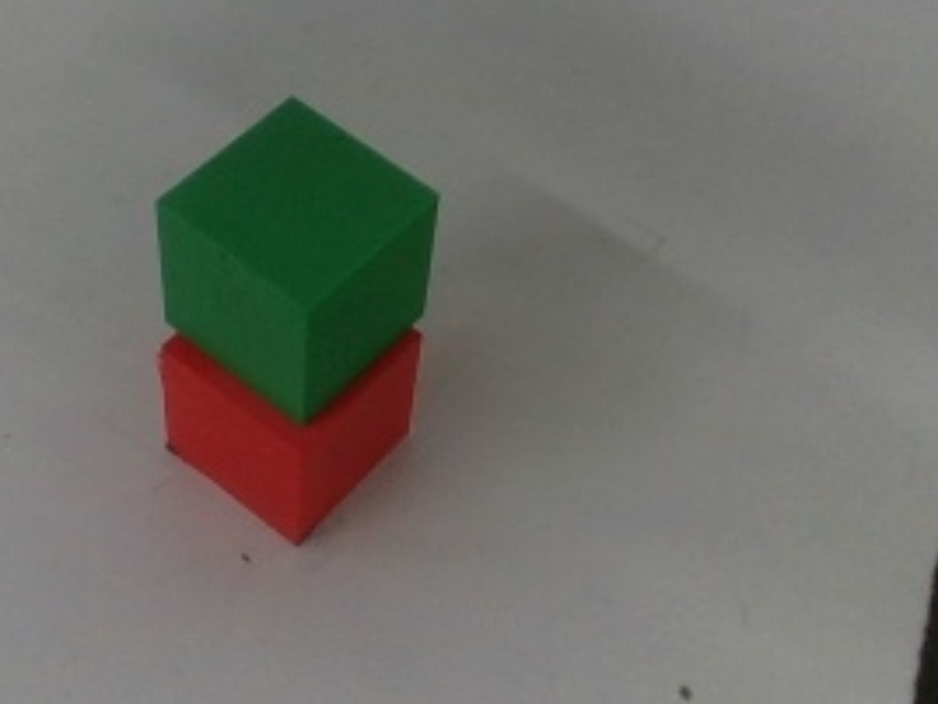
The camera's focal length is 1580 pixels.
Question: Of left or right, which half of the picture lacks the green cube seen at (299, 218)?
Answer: right

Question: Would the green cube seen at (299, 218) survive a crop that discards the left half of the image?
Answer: no

